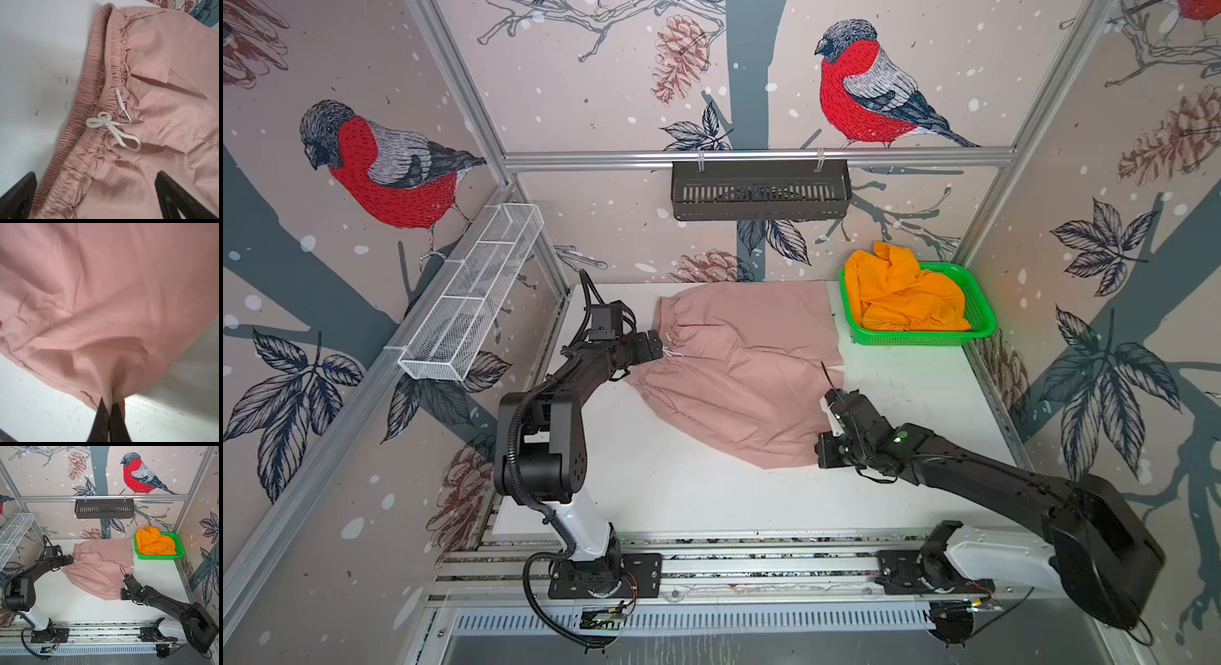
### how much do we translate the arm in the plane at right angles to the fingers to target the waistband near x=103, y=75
Right by 1.5 cm, up by 4.1 cm

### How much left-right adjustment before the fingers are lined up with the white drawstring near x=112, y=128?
Right by 2.5 cm

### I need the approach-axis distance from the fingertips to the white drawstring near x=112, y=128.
7.7 cm

